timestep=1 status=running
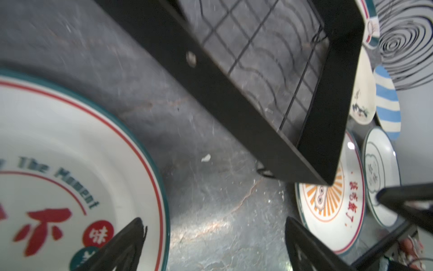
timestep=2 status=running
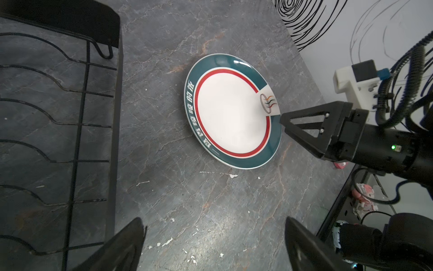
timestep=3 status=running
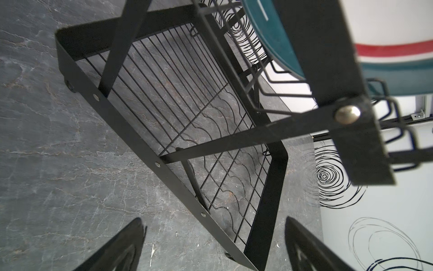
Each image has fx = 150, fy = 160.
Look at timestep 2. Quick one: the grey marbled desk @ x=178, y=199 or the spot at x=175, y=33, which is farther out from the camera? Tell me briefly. The spot at x=175, y=33 is further.
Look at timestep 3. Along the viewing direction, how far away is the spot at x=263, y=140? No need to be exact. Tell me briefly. 10 cm or so.
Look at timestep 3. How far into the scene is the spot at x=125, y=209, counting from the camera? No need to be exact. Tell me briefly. About 21 cm from the camera.
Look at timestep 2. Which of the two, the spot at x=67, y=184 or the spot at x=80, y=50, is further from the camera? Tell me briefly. The spot at x=80, y=50 lies farther out.
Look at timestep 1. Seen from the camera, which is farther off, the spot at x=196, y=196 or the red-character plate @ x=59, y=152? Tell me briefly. I think the spot at x=196, y=196.
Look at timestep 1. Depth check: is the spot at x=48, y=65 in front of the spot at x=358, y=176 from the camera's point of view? Yes
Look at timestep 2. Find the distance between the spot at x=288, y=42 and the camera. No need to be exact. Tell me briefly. 45 cm.
